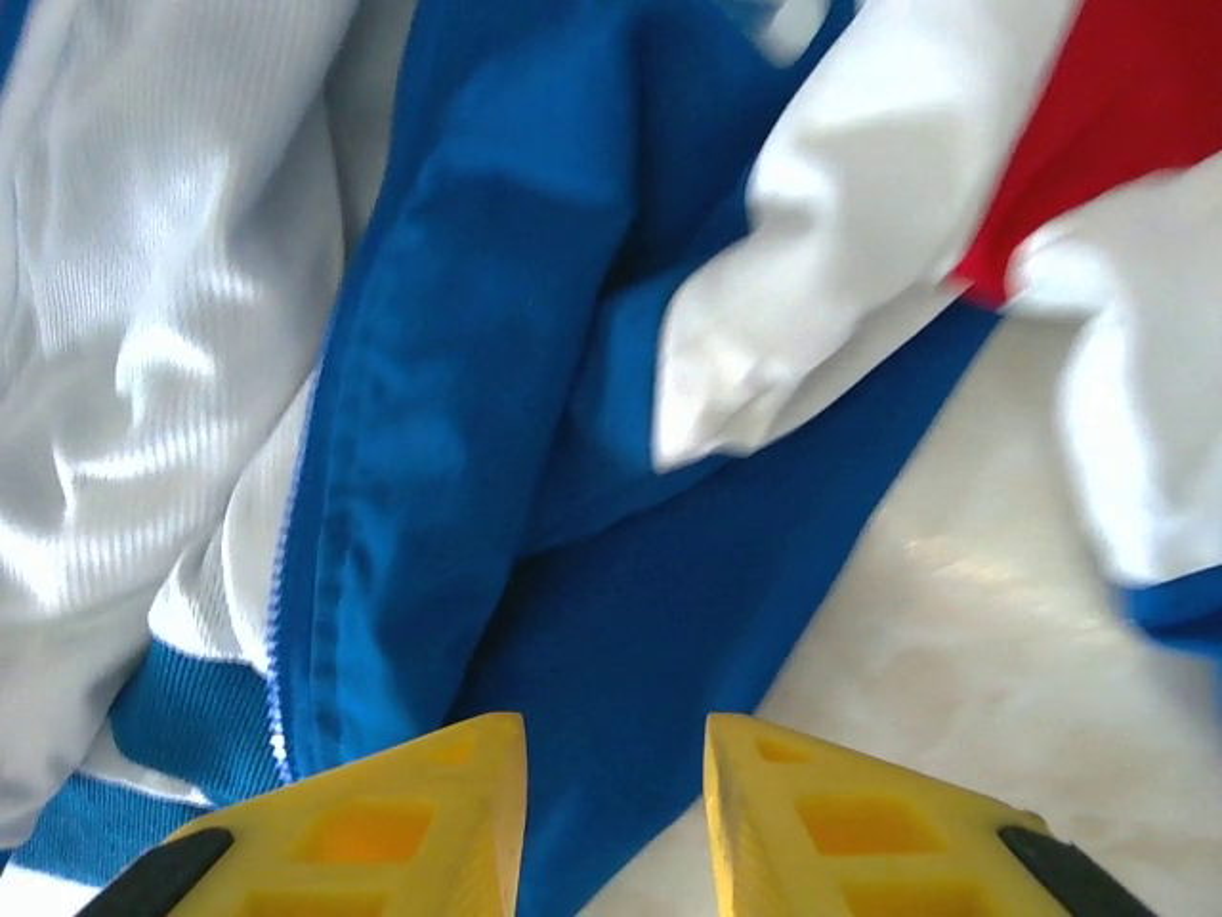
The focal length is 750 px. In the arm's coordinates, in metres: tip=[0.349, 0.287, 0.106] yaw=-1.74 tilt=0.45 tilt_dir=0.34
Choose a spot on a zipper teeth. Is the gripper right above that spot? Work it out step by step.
Zipper teeth: pixel (272, 635)
Spot straight below the gripper: (697, 596)
Error right in the image ≈ -0.096 m
Error up in the image ≈ -0.007 m
Image right, in the arm's axes = (cos(yaw), sin(yaw)) = (cos(-1.74), sin(-1.74)) = (-0.168, -0.986)
Image up, in the arm's axes = (-sin(yaw), cos(yaw)) = (0.986, -0.168)
Move = error right × image right + error up × image up = -0.096 × (-0.168, -0.986) + (-0.007) × (0.986, -0.168) = (0.009, 0.096) m
New position = tip + move = (0.349, 0.287) + (0.009, 0.096) = (0.358, 0.383) m
Length of the move = √(0.009² + 0.096²) = 0.096 m
Lined up (within 0.02 m)? 0.096 ≥ 0.02, so no
